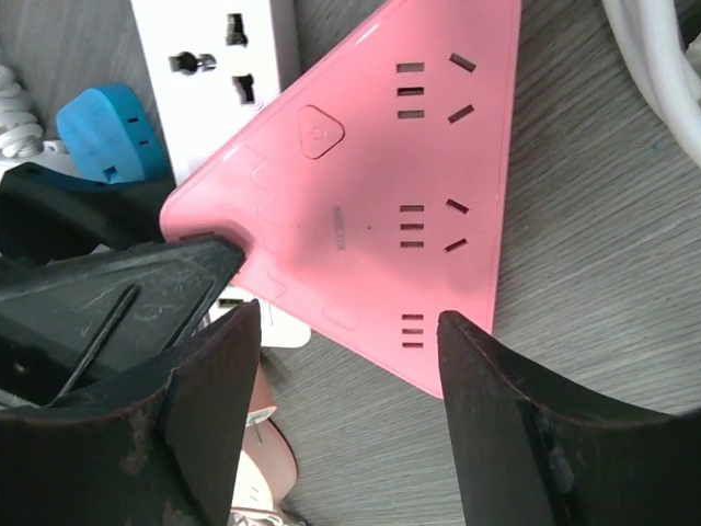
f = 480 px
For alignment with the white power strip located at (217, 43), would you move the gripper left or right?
left
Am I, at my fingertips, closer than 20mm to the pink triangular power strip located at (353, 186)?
No
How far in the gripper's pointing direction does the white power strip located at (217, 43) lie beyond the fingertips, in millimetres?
78
